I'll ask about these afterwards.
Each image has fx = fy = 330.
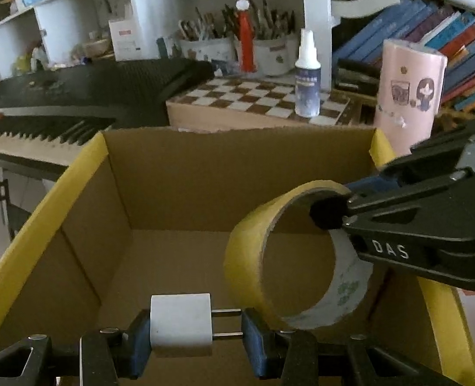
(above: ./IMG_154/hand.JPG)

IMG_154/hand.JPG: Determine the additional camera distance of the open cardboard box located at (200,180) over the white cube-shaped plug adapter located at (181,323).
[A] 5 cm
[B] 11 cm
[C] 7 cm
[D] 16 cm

D

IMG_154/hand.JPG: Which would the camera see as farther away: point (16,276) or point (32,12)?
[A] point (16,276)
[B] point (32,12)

B

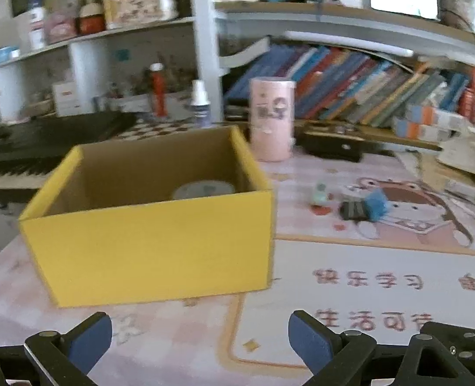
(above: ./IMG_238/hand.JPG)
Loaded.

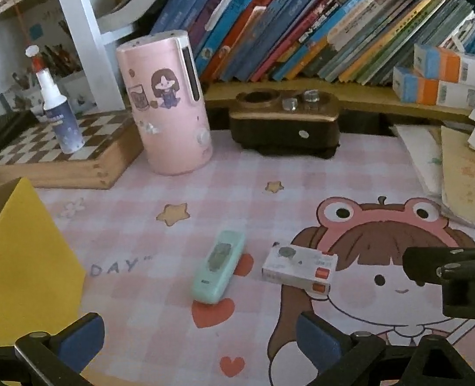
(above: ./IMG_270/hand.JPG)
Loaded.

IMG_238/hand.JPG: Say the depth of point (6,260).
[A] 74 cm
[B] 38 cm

B

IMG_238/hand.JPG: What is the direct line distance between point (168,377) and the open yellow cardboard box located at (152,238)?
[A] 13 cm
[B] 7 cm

A

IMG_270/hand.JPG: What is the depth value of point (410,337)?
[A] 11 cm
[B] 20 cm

B

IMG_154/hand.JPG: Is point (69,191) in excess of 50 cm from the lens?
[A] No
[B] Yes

A

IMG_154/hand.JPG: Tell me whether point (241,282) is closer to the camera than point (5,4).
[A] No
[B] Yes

B

